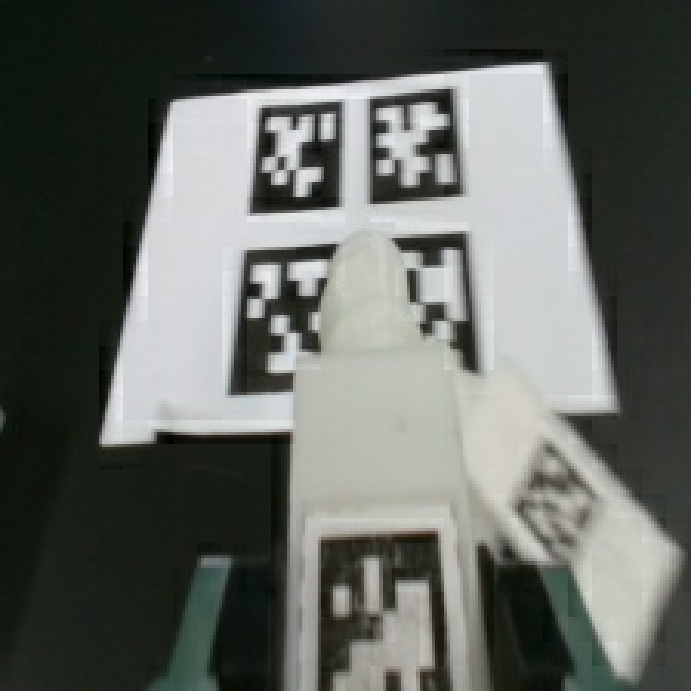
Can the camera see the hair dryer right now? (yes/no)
No

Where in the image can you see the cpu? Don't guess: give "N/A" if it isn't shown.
N/A

Next, the distance between pixel (566, 559) and the marker board @ (217, 279). Don't guess: give "N/A" if it isn't shown.
~6.4 in

